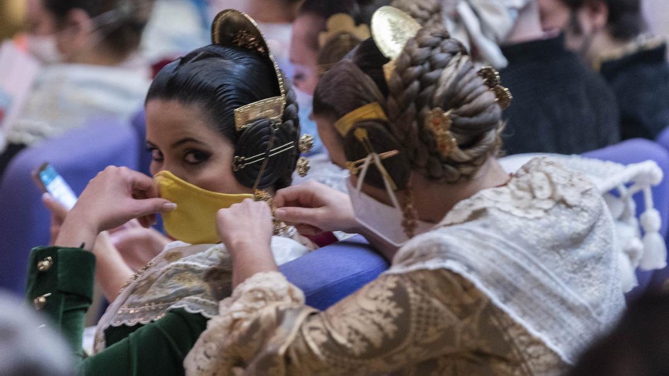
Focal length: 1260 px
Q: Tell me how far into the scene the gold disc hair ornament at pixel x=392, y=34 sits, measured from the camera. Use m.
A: 1.770
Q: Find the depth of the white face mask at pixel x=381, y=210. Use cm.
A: 182.0
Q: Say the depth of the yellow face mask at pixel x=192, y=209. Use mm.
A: 1898
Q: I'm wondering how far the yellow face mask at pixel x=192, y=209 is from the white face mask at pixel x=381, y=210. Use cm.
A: 29.2
